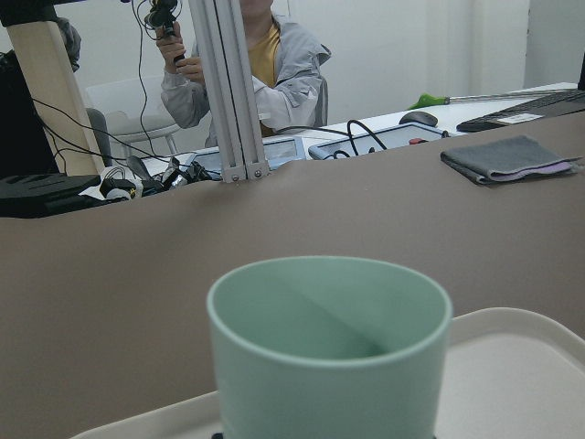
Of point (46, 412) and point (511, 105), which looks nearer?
point (46, 412)

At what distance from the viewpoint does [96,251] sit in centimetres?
46.8

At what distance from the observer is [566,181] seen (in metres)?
0.473

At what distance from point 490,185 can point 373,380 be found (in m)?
0.440

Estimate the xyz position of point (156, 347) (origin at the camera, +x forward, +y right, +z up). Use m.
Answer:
(0.304, -0.098, -0.090)

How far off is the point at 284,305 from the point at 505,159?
18.49 inches

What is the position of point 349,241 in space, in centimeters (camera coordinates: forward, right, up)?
(41.3, 5.5, -1.9)

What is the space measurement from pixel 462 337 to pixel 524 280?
0.292 feet

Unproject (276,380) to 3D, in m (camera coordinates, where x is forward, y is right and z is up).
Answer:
(0.108, -0.004, -0.040)

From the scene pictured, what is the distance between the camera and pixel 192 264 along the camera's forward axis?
16.23 inches

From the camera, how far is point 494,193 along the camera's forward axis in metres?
0.471

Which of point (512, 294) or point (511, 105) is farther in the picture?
point (511, 105)

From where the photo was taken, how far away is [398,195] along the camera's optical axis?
1.640ft

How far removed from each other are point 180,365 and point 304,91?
1.145m

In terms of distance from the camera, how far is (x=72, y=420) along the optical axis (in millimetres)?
254

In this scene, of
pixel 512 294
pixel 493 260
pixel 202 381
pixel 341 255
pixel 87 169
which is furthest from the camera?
pixel 87 169

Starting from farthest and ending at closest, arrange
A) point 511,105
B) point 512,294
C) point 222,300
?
point 511,105, point 512,294, point 222,300

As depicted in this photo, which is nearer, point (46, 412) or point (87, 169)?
point (46, 412)

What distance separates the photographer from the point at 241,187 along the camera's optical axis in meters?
0.592

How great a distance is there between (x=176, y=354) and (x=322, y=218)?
229 mm

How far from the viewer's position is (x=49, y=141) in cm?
110.4

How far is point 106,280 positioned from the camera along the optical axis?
406 millimetres

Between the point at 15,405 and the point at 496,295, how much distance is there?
33.3cm
